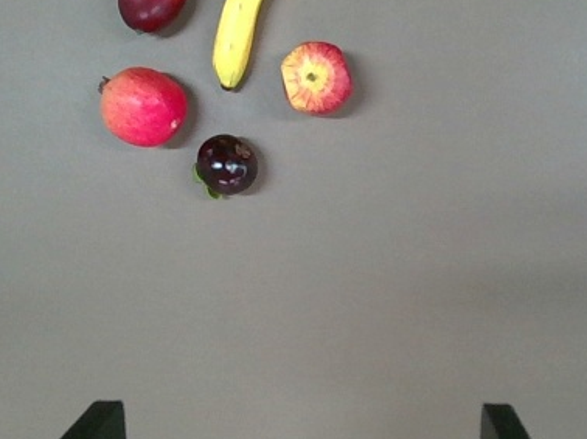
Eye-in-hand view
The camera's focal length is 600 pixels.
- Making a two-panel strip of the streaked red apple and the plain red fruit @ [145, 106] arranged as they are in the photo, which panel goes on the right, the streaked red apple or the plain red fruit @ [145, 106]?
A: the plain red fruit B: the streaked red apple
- B
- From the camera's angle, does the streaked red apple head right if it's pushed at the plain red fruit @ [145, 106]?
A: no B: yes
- A
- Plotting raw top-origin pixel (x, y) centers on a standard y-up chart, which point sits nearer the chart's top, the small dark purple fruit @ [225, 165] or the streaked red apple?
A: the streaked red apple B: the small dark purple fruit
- B
